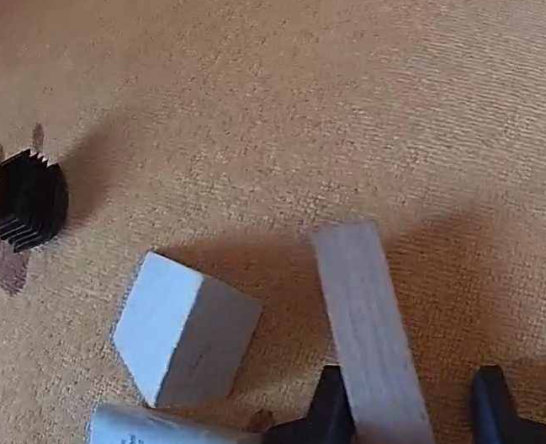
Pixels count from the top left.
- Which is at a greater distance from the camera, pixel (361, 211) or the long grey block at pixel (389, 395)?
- Probably pixel (361, 211).
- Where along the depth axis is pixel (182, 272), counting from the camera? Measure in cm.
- I'd say 11.5 cm.
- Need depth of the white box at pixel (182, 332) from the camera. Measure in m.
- I'd say 0.102 m.
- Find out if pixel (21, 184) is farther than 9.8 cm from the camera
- Yes
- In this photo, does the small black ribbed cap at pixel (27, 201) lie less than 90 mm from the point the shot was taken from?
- No
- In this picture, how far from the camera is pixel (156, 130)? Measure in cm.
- Around 17.2 cm.
